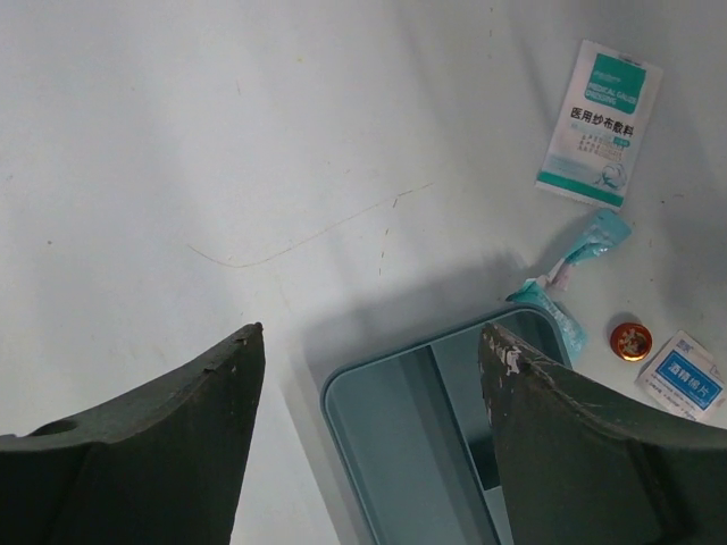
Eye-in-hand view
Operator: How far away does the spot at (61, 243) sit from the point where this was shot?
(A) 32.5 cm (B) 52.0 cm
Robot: A
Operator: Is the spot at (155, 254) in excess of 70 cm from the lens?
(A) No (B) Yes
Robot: A
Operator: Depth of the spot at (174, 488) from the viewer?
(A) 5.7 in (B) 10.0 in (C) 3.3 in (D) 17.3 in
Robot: C
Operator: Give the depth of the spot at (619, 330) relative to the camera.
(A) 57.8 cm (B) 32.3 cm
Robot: B
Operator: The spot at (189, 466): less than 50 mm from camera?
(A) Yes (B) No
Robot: B
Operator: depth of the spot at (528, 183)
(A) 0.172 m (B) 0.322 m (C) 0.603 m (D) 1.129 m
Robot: B
